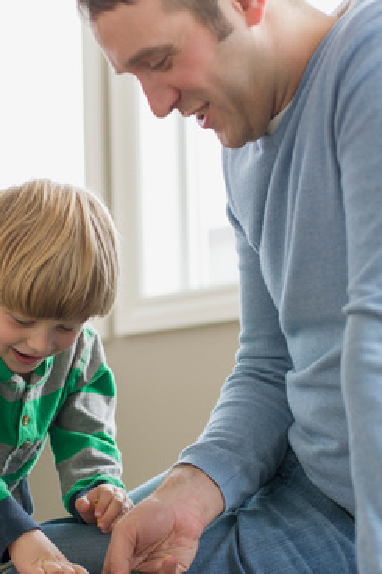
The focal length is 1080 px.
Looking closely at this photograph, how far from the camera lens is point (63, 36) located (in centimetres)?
289

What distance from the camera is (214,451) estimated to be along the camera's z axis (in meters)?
1.22

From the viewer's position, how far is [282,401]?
129cm

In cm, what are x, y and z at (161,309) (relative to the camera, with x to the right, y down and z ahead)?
(-7, 5, 245)

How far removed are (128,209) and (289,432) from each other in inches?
54.5

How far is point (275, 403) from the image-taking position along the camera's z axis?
4.21ft

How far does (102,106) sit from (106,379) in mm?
1251

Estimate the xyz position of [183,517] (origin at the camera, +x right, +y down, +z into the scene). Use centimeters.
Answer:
(-1, 25, 115)

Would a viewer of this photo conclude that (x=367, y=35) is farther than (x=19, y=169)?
No

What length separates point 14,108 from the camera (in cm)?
303

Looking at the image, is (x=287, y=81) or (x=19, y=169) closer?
(x=287, y=81)

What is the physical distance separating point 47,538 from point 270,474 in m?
0.27

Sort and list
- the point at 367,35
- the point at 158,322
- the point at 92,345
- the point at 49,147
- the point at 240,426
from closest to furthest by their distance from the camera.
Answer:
1. the point at 367,35
2. the point at 240,426
3. the point at 92,345
4. the point at 158,322
5. the point at 49,147

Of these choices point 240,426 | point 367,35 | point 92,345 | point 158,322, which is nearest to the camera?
point 367,35

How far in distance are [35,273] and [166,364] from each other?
3.91 ft

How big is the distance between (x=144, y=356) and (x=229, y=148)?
49.0 inches

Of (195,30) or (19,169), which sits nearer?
(195,30)

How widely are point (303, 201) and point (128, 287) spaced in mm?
1456

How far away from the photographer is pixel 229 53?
109cm

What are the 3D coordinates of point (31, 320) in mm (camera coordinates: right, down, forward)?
(-188, 39, 1274)

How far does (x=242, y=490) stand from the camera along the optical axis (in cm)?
121

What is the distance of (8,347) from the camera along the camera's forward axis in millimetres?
1324

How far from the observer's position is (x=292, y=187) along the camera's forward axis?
3.77 feet
